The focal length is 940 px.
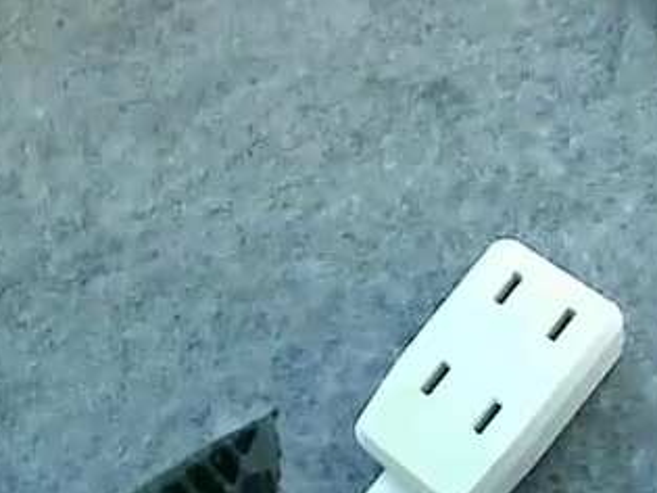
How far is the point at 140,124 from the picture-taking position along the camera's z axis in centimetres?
23.9

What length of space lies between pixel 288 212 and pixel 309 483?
62 millimetres

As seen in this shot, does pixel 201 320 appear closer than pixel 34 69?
Yes

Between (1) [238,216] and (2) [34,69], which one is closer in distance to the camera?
(1) [238,216]

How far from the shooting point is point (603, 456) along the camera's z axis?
0.176 meters

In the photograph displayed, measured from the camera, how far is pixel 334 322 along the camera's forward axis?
7.98 inches

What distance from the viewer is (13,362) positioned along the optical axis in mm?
222

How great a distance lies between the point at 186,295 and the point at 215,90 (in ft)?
0.177

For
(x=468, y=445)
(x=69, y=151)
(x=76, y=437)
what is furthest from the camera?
(x=69, y=151)

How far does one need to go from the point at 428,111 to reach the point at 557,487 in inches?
3.47

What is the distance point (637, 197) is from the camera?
0.194 m

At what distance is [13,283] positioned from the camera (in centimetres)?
23.1

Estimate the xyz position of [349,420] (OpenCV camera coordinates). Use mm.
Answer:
(4, 36, 193)

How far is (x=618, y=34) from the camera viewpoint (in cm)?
21.0

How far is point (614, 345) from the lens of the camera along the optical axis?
16.8 cm

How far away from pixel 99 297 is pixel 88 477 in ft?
0.139

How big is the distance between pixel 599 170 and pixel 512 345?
0.165ft

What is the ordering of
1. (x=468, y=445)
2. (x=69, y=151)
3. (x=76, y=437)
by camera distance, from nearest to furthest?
(x=468, y=445) < (x=76, y=437) < (x=69, y=151)

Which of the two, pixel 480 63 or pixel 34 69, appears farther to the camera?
pixel 34 69

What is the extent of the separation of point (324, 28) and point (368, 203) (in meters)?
0.050

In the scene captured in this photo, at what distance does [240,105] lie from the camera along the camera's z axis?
232mm

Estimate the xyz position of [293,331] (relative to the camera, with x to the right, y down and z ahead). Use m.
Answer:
(-0.008, 0.018, 0.205)

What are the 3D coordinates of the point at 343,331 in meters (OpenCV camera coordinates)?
(0.003, 0.018, 0.201)
